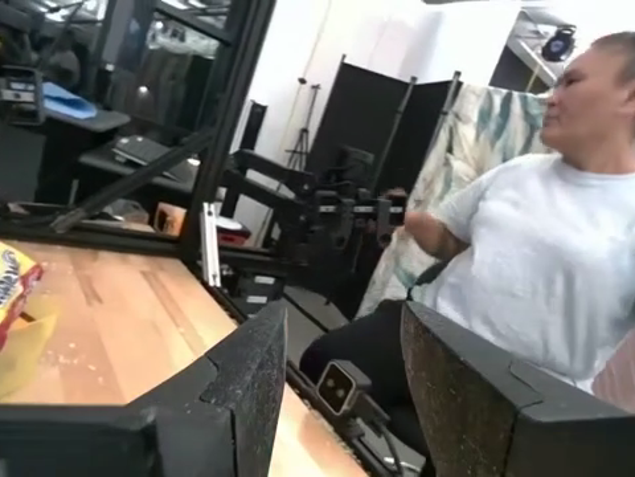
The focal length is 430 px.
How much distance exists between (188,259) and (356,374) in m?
0.427

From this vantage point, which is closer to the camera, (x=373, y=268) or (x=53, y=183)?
(x=53, y=183)

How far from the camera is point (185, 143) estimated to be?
0.706 meters

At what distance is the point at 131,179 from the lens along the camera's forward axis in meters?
0.675

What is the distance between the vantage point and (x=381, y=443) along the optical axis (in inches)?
17.55

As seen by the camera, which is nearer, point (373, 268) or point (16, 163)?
point (16, 163)

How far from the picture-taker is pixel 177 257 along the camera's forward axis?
2.517 ft

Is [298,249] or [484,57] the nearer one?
[298,249]

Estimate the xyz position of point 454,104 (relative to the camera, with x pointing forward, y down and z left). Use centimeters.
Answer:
(262.0, -81.1, -82.5)

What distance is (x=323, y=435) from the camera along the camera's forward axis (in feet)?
1.423

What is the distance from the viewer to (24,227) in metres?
0.604

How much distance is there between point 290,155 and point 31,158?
8.950 feet

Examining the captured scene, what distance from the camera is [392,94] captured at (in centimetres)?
303.5

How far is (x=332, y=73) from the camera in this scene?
3.397m

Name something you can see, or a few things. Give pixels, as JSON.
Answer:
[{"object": "person", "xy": [564, 252]}]

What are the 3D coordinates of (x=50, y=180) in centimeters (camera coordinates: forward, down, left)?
(101.8, -14.0, 65.2)

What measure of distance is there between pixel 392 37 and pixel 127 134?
2703 millimetres

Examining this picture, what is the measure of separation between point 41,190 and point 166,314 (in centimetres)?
70.7
